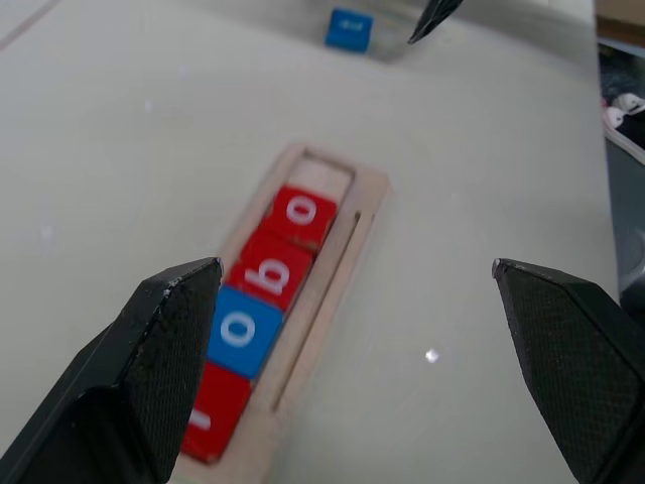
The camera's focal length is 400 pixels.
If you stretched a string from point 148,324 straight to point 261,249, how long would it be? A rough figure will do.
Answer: Looks like 0.11m.
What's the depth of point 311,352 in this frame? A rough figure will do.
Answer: That's 0.16m.
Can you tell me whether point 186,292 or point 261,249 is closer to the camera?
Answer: Going with point 186,292.
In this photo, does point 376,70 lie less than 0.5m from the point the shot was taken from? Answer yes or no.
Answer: Yes
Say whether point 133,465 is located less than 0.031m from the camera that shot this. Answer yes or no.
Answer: No
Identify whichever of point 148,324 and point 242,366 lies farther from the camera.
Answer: Point 242,366, I'd say.
